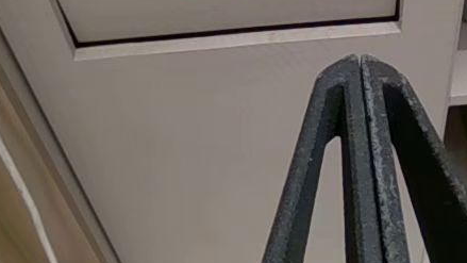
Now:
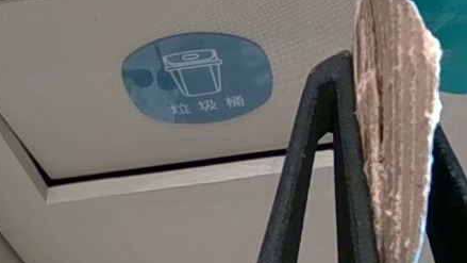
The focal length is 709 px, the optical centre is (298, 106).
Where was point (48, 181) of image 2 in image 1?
[76, 43]
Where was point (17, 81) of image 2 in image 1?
out of view
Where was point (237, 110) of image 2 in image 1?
out of view
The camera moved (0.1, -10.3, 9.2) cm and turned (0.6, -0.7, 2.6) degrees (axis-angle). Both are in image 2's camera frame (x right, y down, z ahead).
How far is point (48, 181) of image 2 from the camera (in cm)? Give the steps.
Match in image 1: (76, 43)
Lens distortion: small
With the camera's turn undone = (76, 43) rotated by (-0.6, 0.7, -2.6) degrees = (83, 61)
Disparity in y = 61 − 181 = -120 px
Pixels from centre = 61 − 106 = -45 px
Depth = (focal length × move down − pixels from centre × move ahead) / disparity = (709 × (-10.3) − (-45) × 9.2) / (-120) = (-7302.7 − (-414)) / (-120) = -6888.7 / (-120) = 57.4 cm
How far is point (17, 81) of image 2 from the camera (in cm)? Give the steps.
Match in image 1: out of view, so can't triangulate
Depth ≈ 46.6 cm
